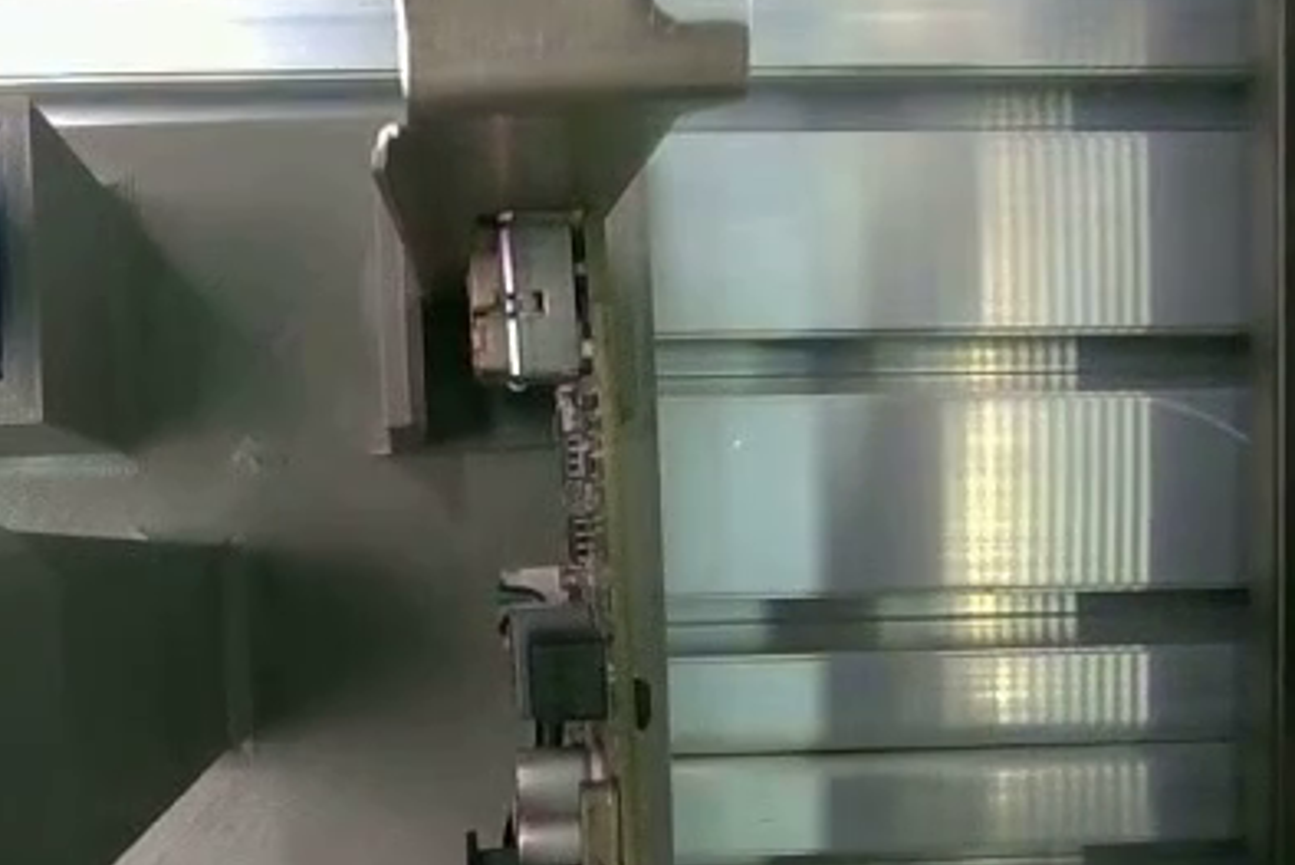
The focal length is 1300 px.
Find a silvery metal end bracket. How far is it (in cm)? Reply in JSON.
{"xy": [547, 67], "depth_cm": 7.0}
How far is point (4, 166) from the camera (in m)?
0.149
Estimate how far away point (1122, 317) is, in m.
0.197
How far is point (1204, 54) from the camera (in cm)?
19.5
